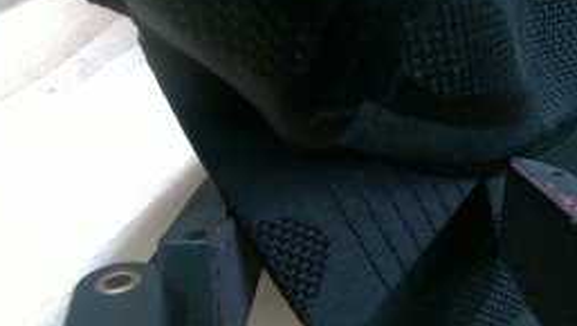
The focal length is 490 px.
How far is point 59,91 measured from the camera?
0.659 feet

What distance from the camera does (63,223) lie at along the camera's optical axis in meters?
0.173

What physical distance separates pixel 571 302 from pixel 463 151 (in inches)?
1.27

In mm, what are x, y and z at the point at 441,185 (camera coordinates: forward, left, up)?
(93, -30, -4)

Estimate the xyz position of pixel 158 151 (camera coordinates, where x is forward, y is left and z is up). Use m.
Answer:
(0.200, 0.051, 0.004)

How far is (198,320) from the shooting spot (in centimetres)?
7.4

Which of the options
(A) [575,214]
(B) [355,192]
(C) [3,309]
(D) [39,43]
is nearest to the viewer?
(A) [575,214]

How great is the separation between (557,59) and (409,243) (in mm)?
57

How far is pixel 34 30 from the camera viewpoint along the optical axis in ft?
0.700

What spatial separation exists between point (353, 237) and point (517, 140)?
0.040 m

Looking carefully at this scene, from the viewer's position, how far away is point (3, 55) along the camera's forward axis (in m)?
0.202

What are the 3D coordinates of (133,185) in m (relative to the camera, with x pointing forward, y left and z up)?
(0.189, 0.058, -0.009)

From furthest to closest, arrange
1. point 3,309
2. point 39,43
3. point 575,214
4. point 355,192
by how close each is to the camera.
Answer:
point 39,43
point 3,309
point 355,192
point 575,214

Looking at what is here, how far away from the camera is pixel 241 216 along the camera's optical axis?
0.086m

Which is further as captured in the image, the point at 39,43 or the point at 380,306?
the point at 39,43

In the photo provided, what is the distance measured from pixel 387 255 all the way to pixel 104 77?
0.153 metres

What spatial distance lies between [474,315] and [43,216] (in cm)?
14.2

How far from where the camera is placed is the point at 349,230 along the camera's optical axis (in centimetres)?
10.2

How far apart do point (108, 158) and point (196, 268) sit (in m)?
0.132

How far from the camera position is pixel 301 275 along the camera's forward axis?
0.093m

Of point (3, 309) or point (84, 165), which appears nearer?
point (3, 309)

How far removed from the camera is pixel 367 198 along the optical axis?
9.5 centimetres

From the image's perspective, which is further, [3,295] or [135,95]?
[135,95]
